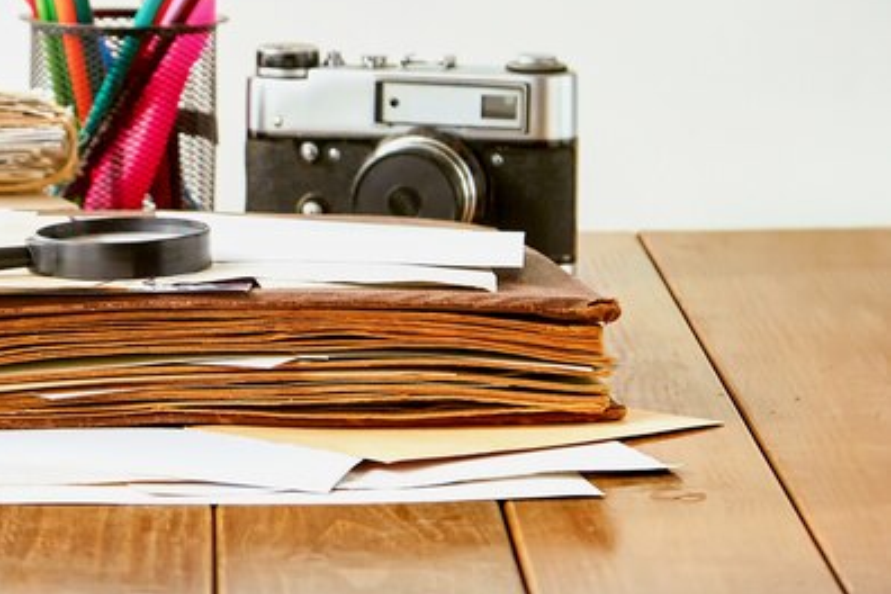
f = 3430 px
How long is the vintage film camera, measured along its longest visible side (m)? Taking its longest dimension, the vintage film camera measures about 0.14 metres.
